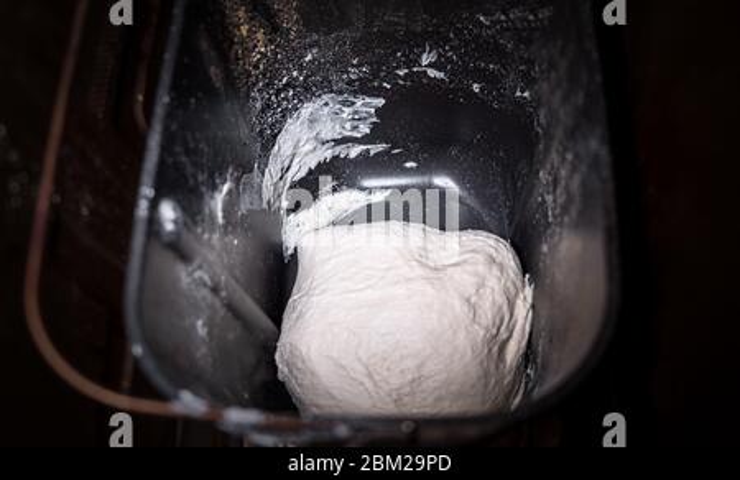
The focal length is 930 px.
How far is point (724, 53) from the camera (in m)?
0.40
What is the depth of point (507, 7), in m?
0.44
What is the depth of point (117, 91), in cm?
43.5
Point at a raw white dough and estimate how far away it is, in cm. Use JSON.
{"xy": [405, 321], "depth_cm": 44.8}
